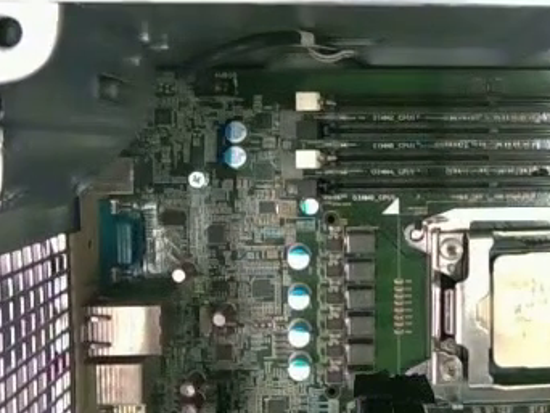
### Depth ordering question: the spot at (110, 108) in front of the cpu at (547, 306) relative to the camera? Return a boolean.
true

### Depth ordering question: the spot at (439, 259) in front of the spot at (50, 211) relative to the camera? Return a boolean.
false

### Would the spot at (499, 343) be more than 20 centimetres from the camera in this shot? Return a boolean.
true

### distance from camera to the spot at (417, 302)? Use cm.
~24.6 centimetres

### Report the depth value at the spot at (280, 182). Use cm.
~24.5 centimetres

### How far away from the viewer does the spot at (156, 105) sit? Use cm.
~24.5 centimetres

